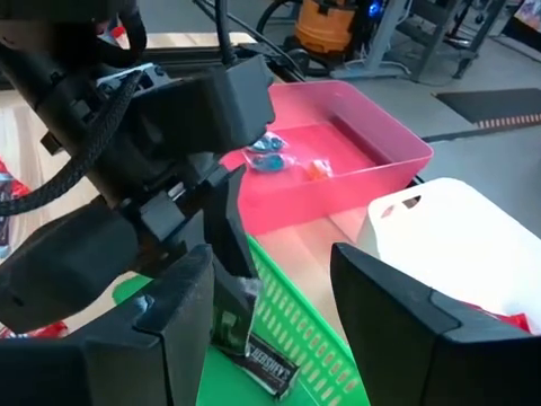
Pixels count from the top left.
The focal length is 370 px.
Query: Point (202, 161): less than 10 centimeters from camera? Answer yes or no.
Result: No.
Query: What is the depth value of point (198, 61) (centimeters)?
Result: The depth is 60.8 centimeters.
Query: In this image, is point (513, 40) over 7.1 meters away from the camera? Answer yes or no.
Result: No.
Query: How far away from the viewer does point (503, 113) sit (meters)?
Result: I'd say 3.065 meters.
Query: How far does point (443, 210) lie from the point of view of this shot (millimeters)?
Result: Around 389 millimeters.
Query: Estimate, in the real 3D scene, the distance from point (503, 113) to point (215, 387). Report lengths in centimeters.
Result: 350.4 centimeters or so.
